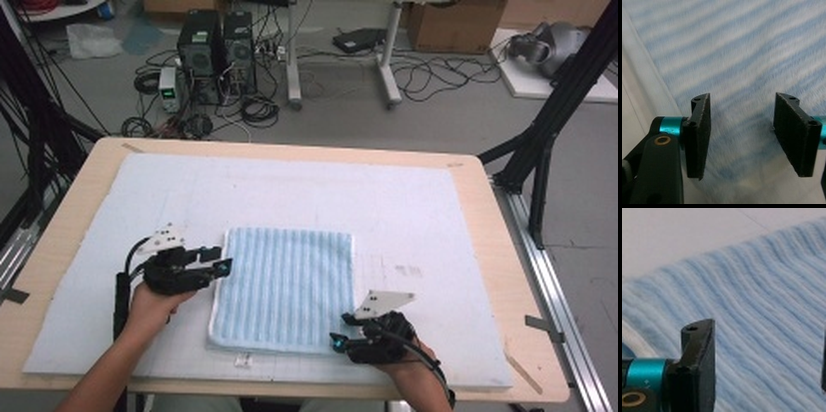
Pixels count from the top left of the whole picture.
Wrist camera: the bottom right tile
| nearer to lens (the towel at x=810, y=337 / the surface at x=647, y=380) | The surface at x=647, y=380. |
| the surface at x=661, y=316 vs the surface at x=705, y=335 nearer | The surface at x=705, y=335. |
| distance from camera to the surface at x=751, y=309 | 0.208 metres. |
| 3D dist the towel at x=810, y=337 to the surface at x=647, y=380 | 0.139 metres. |
